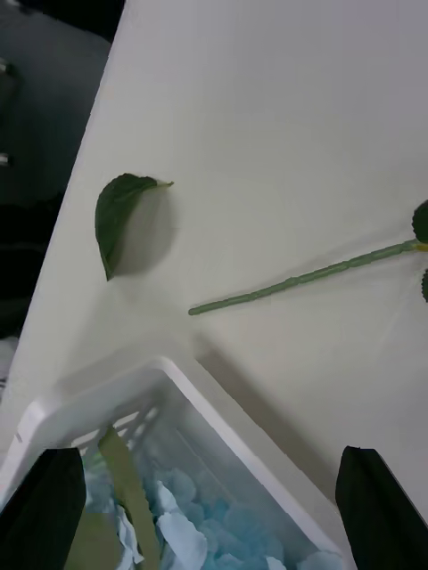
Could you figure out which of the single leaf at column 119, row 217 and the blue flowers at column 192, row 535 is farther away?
The single leaf is the more distant one.
